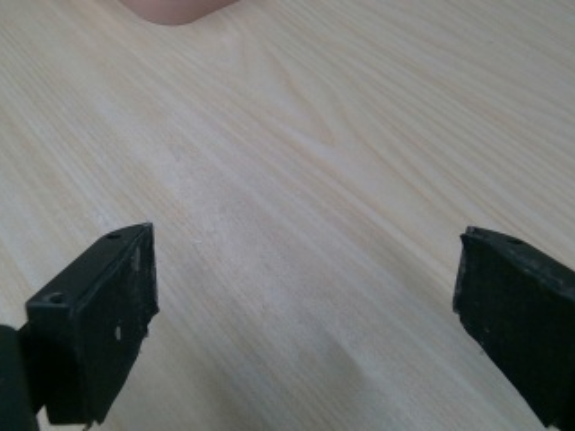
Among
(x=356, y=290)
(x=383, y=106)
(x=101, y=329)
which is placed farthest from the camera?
(x=383, y=106)

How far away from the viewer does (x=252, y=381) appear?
12.5cm

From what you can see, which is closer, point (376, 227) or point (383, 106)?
point (376, 227)

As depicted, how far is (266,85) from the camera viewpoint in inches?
7.56

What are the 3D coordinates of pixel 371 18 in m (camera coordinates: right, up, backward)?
(0.050, 0.119, -0.237)

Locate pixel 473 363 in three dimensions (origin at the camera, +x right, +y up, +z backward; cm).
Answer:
(6.6, -5.3, -14.3)

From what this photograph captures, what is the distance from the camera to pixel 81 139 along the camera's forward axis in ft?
0.51

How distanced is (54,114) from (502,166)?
0.678 ft

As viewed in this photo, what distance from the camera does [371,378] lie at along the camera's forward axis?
0.437 ft

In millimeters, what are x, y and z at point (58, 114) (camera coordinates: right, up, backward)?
(-97, 43, -159)

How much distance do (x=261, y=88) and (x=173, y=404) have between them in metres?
0.14

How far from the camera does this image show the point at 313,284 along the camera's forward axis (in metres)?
0.14

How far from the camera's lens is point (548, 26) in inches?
10.65

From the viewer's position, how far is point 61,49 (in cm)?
17.7

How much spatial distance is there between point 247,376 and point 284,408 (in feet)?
0.05

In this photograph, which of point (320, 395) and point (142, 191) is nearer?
point (320, 395)

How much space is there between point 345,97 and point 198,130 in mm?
77

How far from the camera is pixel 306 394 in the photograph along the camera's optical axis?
0.414ft

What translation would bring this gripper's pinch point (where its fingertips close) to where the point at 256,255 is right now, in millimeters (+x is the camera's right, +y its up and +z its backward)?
(-15, -9, -34)

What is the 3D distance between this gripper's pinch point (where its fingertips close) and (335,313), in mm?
43

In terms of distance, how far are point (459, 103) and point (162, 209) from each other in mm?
164

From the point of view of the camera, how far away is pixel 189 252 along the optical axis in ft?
0.47

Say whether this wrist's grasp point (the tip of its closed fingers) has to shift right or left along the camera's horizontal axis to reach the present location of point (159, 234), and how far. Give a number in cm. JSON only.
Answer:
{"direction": "left", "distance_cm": 5.1}

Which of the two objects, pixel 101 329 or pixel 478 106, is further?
pixel 478 106

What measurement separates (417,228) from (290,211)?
0.179ft

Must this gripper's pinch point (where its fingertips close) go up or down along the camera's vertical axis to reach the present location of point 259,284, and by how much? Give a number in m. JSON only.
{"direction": "down", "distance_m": 0.019}

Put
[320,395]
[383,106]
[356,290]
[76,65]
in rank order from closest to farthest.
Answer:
[320,395] → [356,290] → [76,65] → [383,106]
